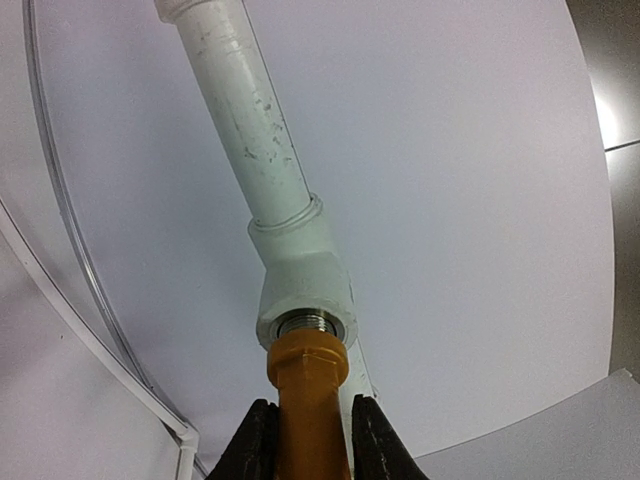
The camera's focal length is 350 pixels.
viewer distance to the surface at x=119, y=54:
0.438 metres
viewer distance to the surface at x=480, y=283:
0.508 metres
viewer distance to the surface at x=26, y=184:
0.380 metres
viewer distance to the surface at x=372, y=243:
0.498 metres
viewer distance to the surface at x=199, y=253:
0.509 metres
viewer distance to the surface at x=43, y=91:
0.444 metres
